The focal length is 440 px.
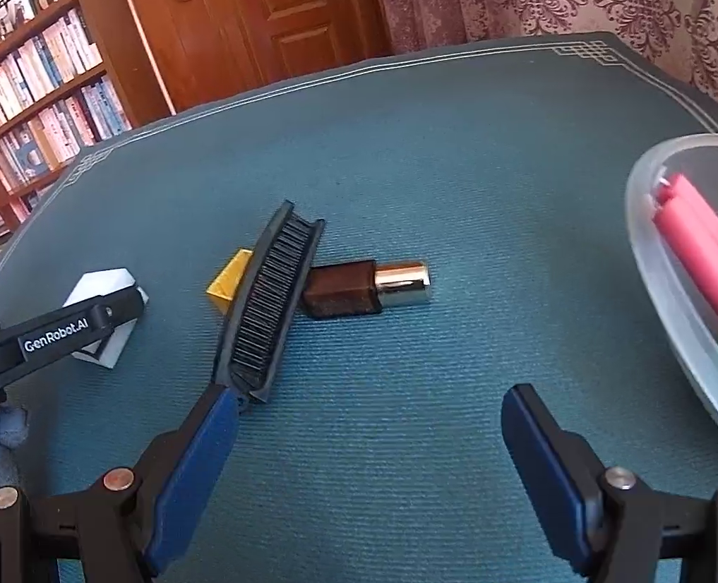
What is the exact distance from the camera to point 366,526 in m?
0.138

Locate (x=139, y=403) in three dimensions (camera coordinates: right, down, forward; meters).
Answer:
(-0.114, 0.058, 0.200)

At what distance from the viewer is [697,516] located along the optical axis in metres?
0.057

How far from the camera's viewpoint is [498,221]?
0.225 meters

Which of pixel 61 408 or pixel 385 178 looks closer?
pixel 61 408

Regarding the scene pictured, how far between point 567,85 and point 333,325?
0.310 metres

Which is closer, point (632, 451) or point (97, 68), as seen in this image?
point (632, 451)

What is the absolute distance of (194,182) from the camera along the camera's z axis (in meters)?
0.357

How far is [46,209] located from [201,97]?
0.986 meters

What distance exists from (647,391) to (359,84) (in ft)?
1.325

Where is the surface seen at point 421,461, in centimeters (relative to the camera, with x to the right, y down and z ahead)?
(2.3, 6.2, 14.9)

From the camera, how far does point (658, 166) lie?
0.160m

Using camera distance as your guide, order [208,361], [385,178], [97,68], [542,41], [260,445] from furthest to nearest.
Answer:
1. [97,68]
2. [542,41]
3. [385,178]
4. [208,361]
5. [260,445]

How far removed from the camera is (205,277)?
0.840 ft

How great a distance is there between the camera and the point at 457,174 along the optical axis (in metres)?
0.264

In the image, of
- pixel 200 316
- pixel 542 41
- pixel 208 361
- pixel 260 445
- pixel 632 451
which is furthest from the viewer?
pixel 542 41

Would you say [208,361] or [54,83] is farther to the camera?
[54,83]

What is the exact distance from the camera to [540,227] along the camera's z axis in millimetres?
213

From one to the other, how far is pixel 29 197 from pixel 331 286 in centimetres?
168.7

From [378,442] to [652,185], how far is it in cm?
15.3

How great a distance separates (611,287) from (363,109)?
0.925 feet

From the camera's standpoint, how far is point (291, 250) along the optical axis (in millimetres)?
203

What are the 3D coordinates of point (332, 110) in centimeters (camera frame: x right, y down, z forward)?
(-2.6, -17.2, 38.8)
